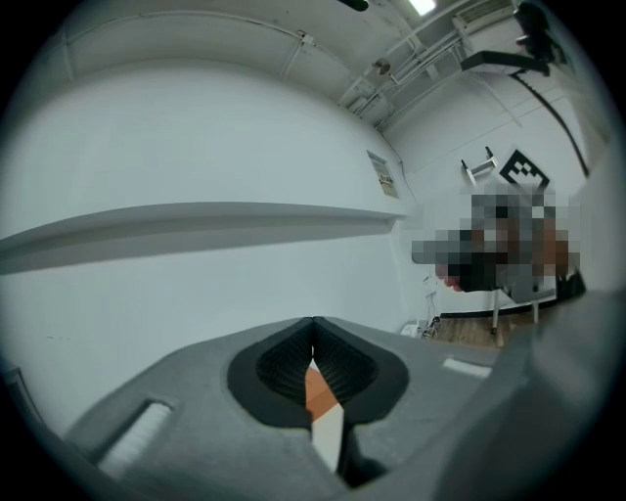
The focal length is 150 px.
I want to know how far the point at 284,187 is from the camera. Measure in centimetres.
68.3 cm
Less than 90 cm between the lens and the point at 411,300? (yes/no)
no
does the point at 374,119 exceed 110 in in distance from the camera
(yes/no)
no
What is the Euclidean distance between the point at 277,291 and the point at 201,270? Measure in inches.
14.6 in
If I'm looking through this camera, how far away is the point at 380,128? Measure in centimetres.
185.9 cm
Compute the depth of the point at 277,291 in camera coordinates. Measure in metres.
0.720 m
